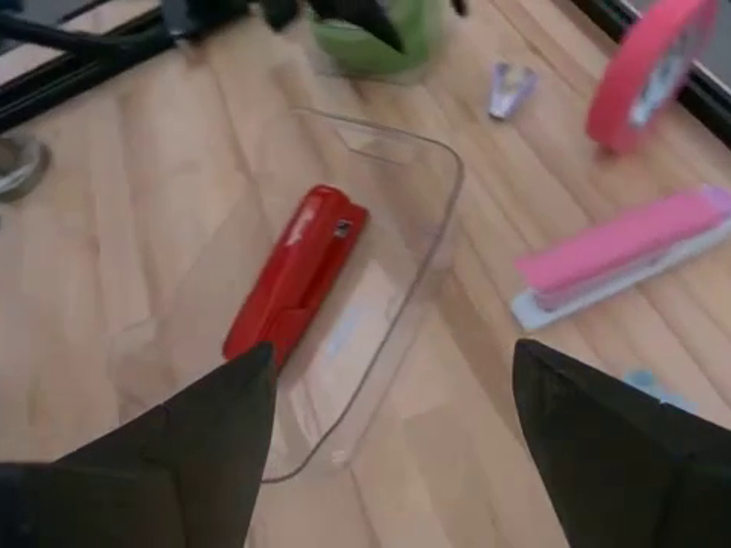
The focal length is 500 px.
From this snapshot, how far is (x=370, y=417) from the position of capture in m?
0.384

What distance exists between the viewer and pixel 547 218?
0.425 metres

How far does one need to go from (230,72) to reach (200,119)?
0.078m

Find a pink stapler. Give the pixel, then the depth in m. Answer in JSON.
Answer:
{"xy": [626, 250], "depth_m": 0.327}

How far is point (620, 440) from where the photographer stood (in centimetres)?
7.1

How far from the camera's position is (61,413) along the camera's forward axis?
0.448m

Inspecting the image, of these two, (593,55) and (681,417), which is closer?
(681,417)

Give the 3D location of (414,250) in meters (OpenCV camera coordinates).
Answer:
(0.044, -0.021, 0.441)

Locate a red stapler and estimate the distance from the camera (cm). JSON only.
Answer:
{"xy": [299, 274], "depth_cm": 39.5}

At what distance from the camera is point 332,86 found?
55.8 cm

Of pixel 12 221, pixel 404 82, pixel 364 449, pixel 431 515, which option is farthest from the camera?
pixel 12 221

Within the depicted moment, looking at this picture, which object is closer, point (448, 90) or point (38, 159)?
point (448, 90)

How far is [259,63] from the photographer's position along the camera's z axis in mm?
606

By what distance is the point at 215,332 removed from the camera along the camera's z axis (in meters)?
0.449

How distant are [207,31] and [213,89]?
11.1 cm

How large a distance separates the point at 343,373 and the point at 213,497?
1.116 ft

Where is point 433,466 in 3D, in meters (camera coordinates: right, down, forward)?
(0.049, 0.140, 0.358)

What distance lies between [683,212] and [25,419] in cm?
58.0

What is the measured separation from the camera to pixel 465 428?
36.5 cm
